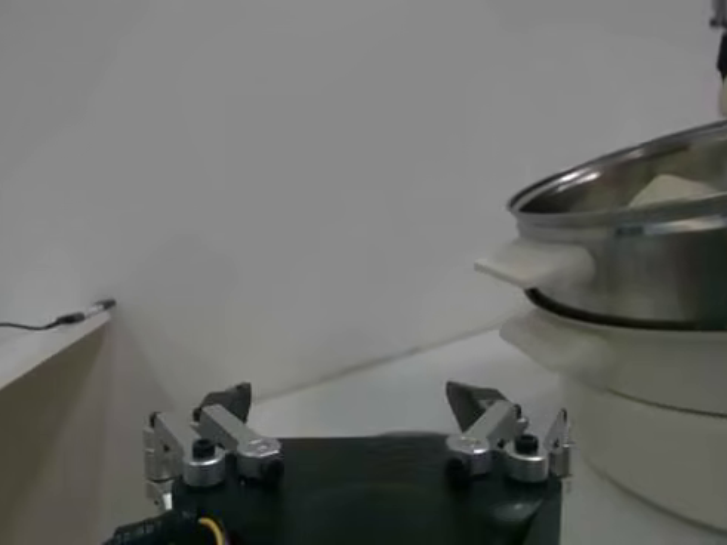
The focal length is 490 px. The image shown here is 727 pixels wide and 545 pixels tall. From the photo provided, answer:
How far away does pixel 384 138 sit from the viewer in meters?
0.674

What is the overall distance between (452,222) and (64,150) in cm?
56.0

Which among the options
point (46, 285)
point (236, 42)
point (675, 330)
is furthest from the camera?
point (46, 285)

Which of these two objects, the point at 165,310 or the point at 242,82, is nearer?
the point at 242,82

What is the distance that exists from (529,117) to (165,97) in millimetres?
498

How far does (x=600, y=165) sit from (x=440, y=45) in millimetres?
291

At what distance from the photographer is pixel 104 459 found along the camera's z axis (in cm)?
75.2

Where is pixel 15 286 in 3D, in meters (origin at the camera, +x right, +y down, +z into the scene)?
(-0.526, 0.021, 0.690)

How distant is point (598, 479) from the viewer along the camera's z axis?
394 mm

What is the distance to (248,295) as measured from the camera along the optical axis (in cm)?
71.0

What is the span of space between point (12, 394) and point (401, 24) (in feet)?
2.631

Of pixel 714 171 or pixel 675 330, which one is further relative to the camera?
pixel 714 171

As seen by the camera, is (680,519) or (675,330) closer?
(675,330)

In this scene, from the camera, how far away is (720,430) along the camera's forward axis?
11.44 inches

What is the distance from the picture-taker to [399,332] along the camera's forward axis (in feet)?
2.409

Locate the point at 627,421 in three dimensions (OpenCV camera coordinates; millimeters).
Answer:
(175, 99, 336)

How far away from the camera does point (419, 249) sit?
710 millimetres

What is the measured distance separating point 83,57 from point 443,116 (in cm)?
49.7

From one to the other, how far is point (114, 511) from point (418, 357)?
56.9 cm

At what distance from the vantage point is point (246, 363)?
732mm

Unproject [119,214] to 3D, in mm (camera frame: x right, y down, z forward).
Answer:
(-354, -85, 676)

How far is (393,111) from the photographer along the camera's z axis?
668mm

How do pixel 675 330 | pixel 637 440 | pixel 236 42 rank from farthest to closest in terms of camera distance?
1. pixel 236 42
2. pixel 637 440
3. pixel 675 330
